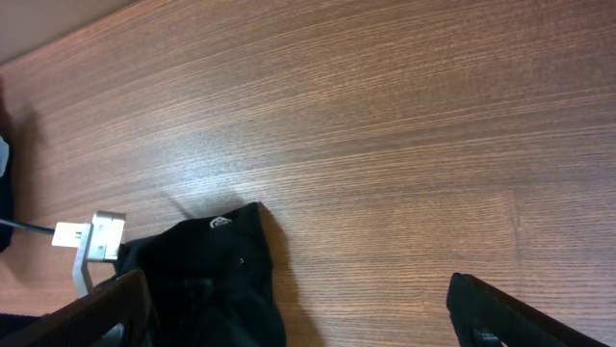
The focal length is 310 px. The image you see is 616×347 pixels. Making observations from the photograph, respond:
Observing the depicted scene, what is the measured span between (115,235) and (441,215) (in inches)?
10.84

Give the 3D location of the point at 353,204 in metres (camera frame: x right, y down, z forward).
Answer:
(0.045, 0.030, 0.290)

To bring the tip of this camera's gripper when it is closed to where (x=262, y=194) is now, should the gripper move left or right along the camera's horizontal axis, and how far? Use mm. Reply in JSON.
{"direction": "left", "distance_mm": 44}

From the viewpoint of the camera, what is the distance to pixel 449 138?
10.35 inches

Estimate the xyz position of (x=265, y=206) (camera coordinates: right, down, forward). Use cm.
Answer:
(-4.1, 3.5, 32.1)

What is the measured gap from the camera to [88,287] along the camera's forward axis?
251 millimetres

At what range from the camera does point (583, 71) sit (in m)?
0.232

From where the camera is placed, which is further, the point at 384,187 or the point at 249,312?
the point at 249,312

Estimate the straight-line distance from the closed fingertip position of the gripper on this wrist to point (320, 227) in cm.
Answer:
20.8

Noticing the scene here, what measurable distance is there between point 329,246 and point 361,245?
1.20 inches

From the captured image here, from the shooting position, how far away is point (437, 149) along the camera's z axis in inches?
10.49

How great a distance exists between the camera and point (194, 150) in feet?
1.153

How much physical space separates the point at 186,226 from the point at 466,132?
0.899 ft

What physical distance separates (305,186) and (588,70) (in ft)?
0.793

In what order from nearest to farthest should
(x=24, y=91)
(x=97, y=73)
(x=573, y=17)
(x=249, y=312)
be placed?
1. (x=573, y=17)
2. (x=249, y=312)
3. (x=97, y=73)
4. (x=24, y=91)

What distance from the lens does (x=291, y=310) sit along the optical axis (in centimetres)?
31.1

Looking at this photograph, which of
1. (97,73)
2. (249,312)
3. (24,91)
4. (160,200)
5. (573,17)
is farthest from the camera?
(24,91)

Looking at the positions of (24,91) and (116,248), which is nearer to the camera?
(116,248)

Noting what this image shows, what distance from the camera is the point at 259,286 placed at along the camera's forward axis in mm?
307

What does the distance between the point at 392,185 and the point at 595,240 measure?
15.1 cm

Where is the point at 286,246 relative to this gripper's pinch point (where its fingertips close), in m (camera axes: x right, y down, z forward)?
(-0.019, 0.039, 0.218)

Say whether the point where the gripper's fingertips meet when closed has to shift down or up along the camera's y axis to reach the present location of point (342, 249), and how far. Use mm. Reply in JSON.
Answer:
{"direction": "down", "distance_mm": 37}

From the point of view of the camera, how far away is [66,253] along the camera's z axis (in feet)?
1.392

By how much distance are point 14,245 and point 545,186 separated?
26.26 inches

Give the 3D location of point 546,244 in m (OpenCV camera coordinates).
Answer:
(0.187, 0.056, 0.239)

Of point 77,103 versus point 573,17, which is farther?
point 77,103

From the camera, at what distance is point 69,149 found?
42.3 cm
